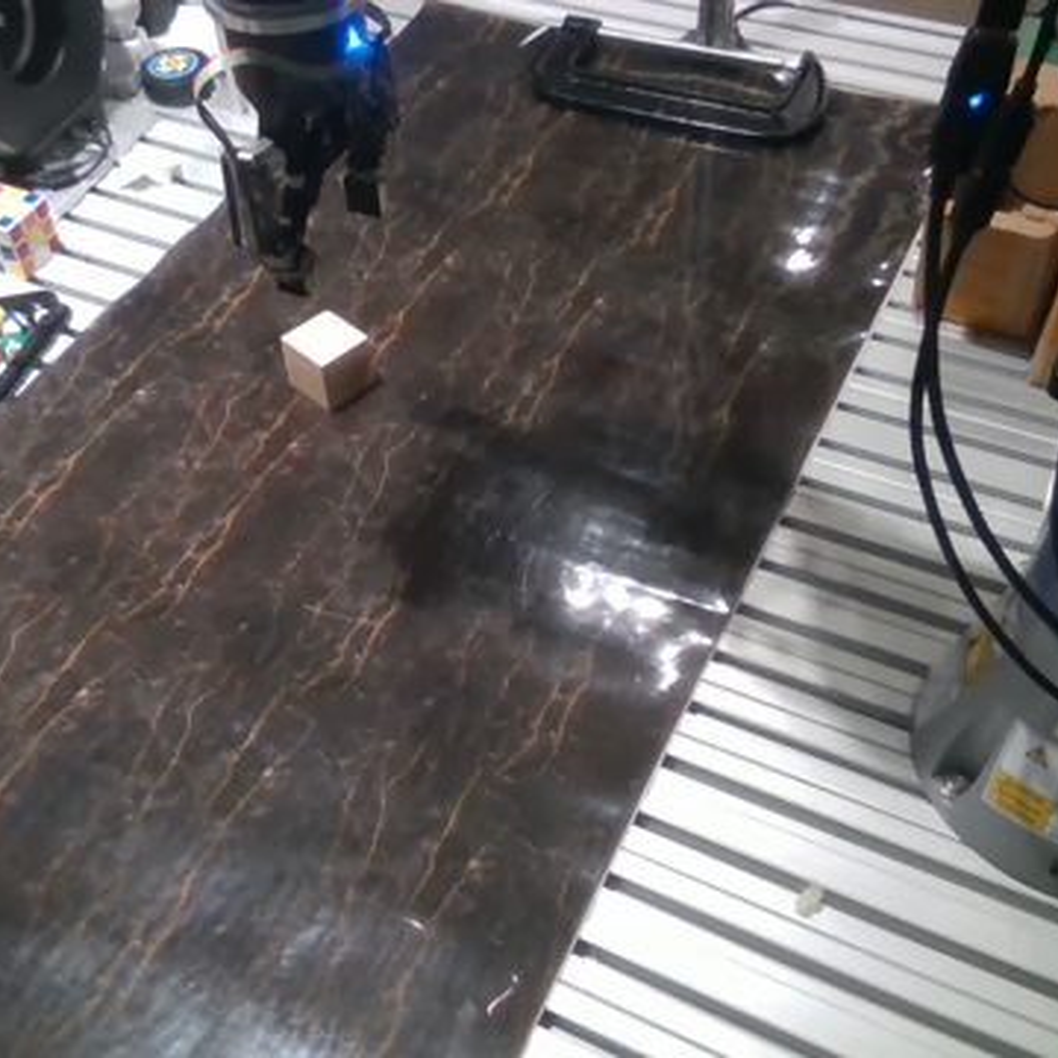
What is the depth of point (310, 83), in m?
0.71
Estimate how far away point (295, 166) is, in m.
0.76
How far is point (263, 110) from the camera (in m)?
0.73
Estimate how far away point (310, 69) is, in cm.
70.9
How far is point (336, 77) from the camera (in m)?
0.72
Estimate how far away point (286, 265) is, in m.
0.79
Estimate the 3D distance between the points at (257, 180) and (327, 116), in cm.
7.0
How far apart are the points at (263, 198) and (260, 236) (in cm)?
2.4
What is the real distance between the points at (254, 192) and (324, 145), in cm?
5.4
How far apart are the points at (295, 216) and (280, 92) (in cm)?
7.3
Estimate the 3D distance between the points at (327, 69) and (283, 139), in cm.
4.8
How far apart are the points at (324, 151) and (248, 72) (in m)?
0.06
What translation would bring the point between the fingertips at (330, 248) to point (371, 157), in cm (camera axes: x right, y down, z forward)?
2.6, -5.5, -0.5
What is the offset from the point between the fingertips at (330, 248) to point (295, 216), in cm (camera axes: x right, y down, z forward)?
-1.1, -0.4, -7.0
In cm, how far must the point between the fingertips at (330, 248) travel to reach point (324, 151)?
8.7
